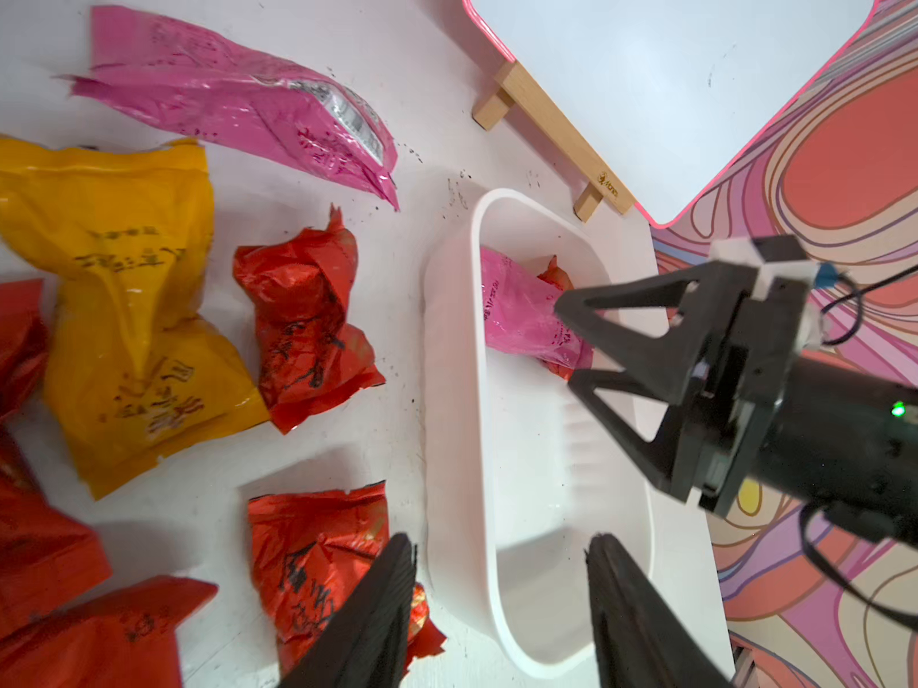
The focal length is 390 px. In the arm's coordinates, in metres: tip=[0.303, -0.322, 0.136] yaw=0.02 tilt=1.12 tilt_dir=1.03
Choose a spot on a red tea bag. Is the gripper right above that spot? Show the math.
Red tea bag: pixel (110, 643)
Where the gripper would land: (336, 541)
Gap right in the image: about -0.059 m
Gap up in the image: about -0.021 m
Image right, in the arm's axes = (cos(yaw), sin(yaw)) = (cos(0.02), sin(0.02)) = (1.000, 0.020)
Image up, in the arm's axes = (-sin(yaw), cos(yaw)) = (-0.020, 1.000)
Move = gap right * image right + gap up * image up = -0.059 * (1.000, 0.020) + (-0.021) * (-0.020, 1.000) = (-0.059, -0.022) m
Goal = tip + move = (0.303, -0.322) + (-0.059, -0.022) = (0.244, -0.344) m
Distance to move = sqrt((-0.059)^2 + (-0.022)^2) = 0.063 m
Lined up (within 0.02 m)? 0.063 >= 0.02, so no
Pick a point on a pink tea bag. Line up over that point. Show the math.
Pink tea bag: pixel (209, 89)
Where the gripper would land: (336, 541)
Gap right in the image: about -0.081 m
Gap up in the image: about 0.157 m
Image right, in the arm's axes = (cos(yaw), sin(yaw)) = (cos(0.02), sin(0.02)) = (1.000, 0.020)
Image up, in the arm's axes = (-sin(yaw), cos(yaw)) = (-0.020, 1.000)
Move = gap right * image right + gap up * image up = -0.081 * (1.000, 0.020) + 0.157 * (-0.020, 1.000) = (-0.084, 0.155) m
Goal = tip + move = (0.303, -0.322) + (-0.084, 0.155) = (0.219, -0.167) m
Distance to move = sqrt((-0.084)^2 + 0.155^2) = 0.176 m
Lined up already (within 0.02 m)? 0.176 >= 0.02, so no
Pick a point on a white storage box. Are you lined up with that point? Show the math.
White storage box: pixel (531, 479)
Where the gripper would land: (336, 541)
Gap right in the image: about 0.157 m
Gap up in the image: about 0.030 m
Image right, in the arm's axes = (cos(yaw), sin(yaw)) = (cos(0.02), sin(0.02)) = (1.000, 0.020)
Image up, in the arm's axes = (-sin(yaw), cos(yaw)) = (-0.020, 1.000)
Move = gap right * image right + gap up * image up = 0.157 * (1.000, 0.020) + 0.030 * (-0.020, 1.000) = (0.156, 0.033) m
Goal = tip + move = (0.303, -0.322) + (0.156, 0.033) = (0.459, -0.289) m
Distance to move = sqrt(0.156^2 + 0.033^2) = 0.159 m
Lined up (within 0.02 m)? 0.159 >= 0.02, so no
